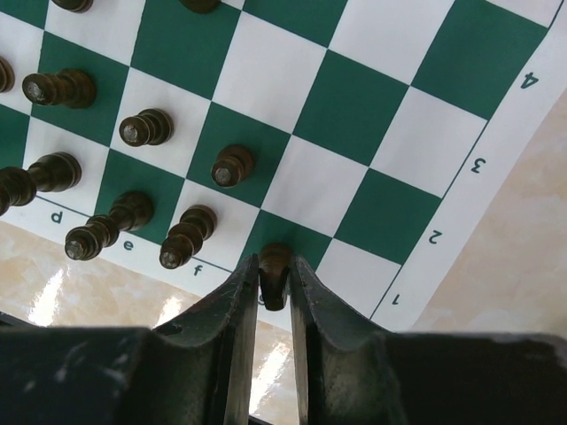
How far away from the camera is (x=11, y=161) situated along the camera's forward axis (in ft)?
0.530

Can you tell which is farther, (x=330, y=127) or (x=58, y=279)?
(x=58, y=279)

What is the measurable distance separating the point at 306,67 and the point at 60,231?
0.143 meters

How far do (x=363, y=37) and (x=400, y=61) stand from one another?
0.018 meters

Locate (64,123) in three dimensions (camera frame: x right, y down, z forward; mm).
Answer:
(-99, -41, 155)

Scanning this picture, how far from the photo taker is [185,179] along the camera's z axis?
0.526ft

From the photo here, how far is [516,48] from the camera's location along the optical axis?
0.443 ft

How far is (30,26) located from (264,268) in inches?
5.49

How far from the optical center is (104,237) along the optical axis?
13.1 centimetres

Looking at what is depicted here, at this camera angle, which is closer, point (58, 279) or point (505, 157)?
point (505, 157)

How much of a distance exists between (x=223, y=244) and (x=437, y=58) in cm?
12.4

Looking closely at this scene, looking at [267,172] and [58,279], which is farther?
[58,279]

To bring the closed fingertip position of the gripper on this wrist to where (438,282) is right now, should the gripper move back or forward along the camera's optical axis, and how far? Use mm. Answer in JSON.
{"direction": "forward", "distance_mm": 22}

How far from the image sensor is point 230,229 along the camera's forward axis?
0.550 feet

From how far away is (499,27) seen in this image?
0.133 meters

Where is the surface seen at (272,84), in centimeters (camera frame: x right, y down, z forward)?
(-0.5, -5.5, 14.5)

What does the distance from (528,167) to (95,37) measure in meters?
0.194

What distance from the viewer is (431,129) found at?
0.147 m

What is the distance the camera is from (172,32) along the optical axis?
0.140 m

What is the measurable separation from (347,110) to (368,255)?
69 millimetres

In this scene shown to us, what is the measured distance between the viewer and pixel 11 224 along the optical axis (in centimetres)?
17.3

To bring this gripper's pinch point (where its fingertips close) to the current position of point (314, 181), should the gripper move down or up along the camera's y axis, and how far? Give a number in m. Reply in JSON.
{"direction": "up", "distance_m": 0.035}

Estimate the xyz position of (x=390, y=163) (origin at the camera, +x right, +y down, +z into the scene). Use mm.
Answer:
(47, -23, 153)

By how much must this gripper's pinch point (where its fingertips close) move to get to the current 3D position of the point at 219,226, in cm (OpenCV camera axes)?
(-2.7, -1.5, 1.8)

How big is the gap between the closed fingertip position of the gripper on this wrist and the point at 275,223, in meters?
0.023
